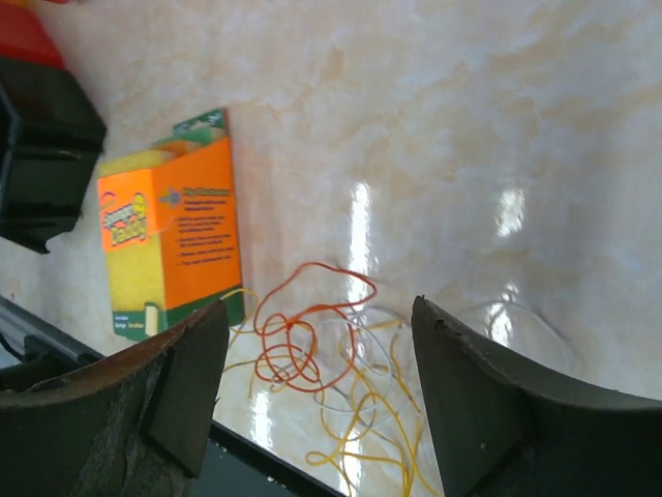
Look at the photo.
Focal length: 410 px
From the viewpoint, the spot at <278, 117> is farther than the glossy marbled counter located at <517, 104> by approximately 3 in.
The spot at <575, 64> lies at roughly 7 in from the camera.
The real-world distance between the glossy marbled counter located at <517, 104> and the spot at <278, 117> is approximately 6 in.
